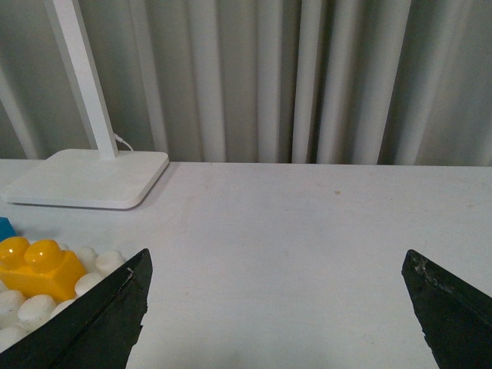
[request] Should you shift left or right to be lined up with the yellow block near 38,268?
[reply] The lateral correction needed for the yellow block near 38,268 is to the left.
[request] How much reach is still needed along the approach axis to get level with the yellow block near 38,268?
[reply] Ignoring sideways offset, the yellow block near 38,268 is ahead of the fingertips along the tool axis by 10.0 cm.
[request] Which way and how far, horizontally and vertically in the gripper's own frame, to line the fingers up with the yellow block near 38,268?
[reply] To line the gripper up with the yellow block near 38,268 in its own frame, it should move 17.4 cm left and 10.7 cm down.
